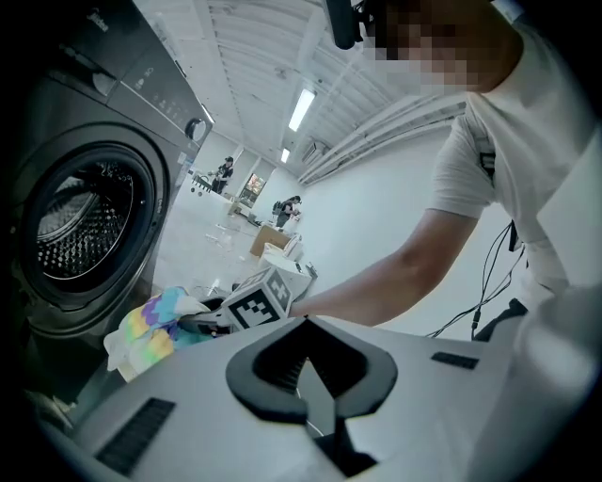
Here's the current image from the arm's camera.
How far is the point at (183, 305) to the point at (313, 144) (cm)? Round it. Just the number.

387

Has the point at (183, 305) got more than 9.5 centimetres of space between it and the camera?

Yes

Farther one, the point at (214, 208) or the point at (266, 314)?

point at (214, 208)

